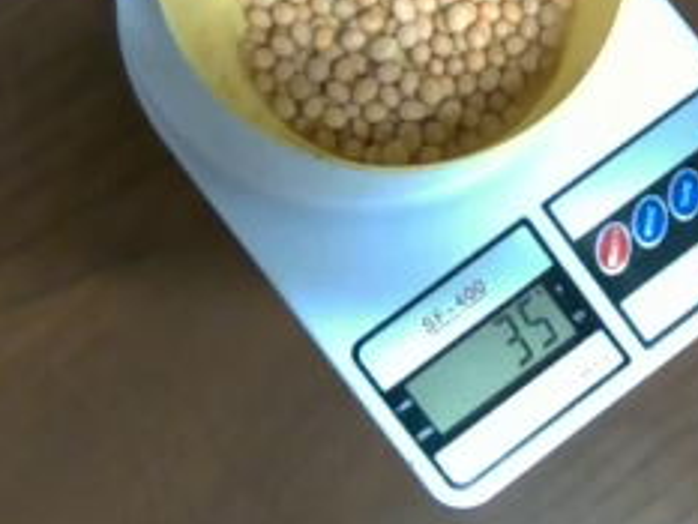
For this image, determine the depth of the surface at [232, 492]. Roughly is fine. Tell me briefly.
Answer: Roughly 31 cm.
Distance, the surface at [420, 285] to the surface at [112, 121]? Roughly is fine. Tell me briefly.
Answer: ~12 cm
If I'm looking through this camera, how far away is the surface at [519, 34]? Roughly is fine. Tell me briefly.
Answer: Estimated at 28 cm.
